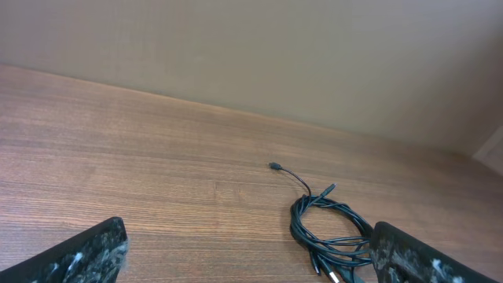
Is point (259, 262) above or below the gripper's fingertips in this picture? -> below
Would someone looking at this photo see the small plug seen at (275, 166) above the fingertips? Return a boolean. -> true
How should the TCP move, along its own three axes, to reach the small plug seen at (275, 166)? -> right: 4.2cm, then down: 16.8cm, then forward: 32.2cm
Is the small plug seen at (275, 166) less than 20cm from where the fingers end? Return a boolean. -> false
